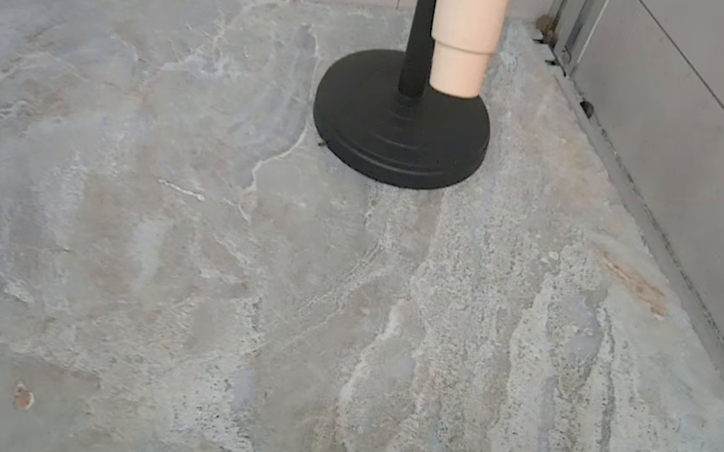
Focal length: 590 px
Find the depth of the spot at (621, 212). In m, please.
0.380m
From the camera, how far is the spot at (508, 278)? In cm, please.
32.4cm
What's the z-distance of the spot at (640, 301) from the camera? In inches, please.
13.0in
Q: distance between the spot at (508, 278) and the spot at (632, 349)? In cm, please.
7.5cm
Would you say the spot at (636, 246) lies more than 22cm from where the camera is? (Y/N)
Y
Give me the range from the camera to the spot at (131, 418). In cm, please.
23.8cm
